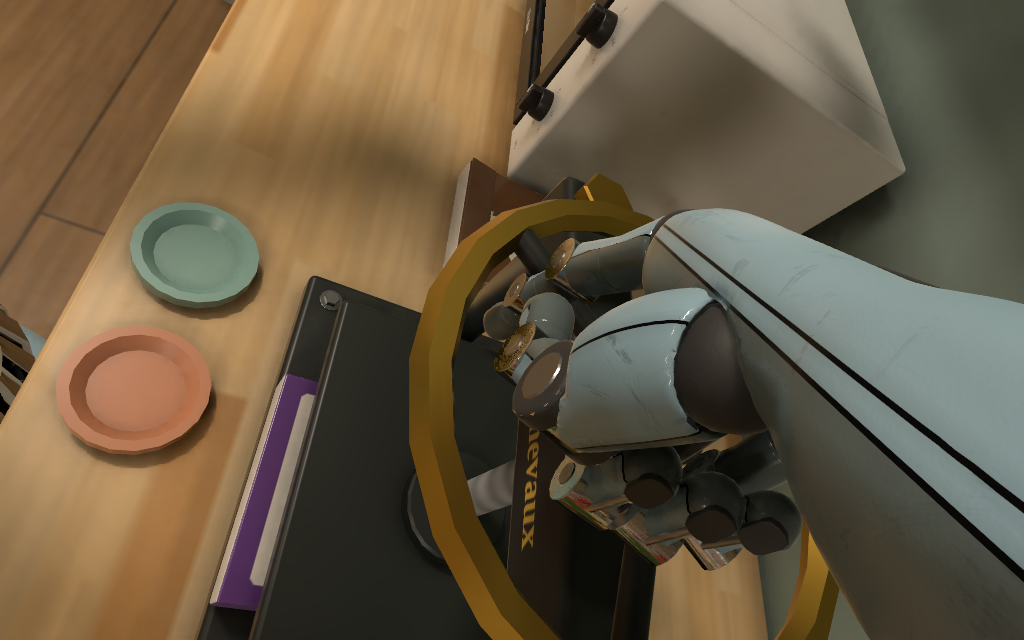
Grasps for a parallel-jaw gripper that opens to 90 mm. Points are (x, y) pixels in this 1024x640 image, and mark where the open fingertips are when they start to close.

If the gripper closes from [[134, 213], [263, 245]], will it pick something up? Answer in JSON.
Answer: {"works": true}

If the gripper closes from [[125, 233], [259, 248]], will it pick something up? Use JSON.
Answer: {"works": true}

